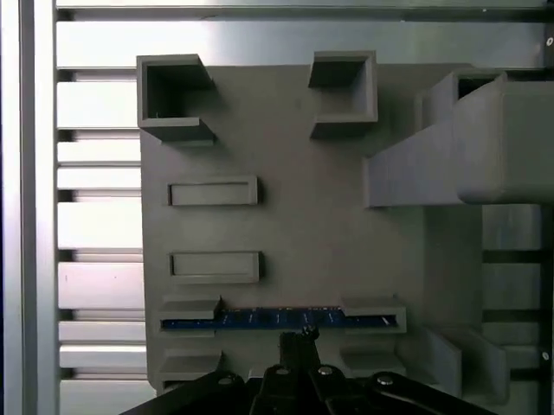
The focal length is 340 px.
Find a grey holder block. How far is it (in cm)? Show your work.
Position in the image: (191, 267)
Edge pixels: (171, 268), (259, 267)
Size in the image = √((259 - 171)² + (268 - 267)²) = 88 px
True size ≈ 5.4 cm
Distance from the camera = focal length · true size / size in the image = 340 · 5.4 / 88 = 20.9 cm
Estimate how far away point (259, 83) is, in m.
0.216
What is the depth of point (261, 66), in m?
0.217
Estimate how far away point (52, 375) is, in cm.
22.7
